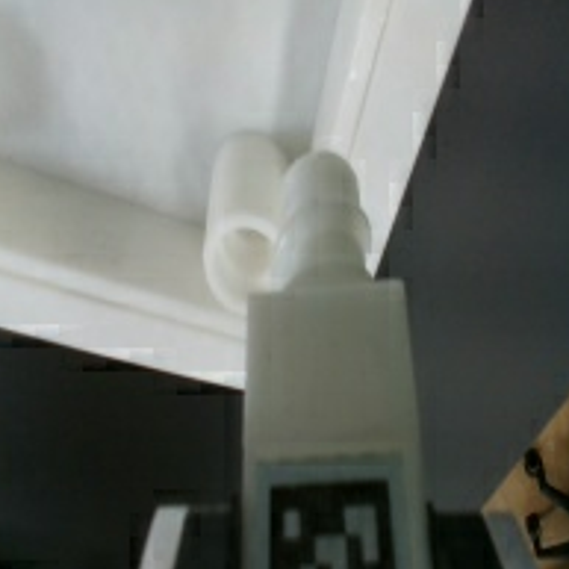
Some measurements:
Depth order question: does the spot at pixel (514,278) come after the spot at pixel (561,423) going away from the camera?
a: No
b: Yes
a
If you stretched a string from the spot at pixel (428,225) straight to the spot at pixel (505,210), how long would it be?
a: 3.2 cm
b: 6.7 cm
a
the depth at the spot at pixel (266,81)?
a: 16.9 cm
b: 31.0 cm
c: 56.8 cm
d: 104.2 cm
a
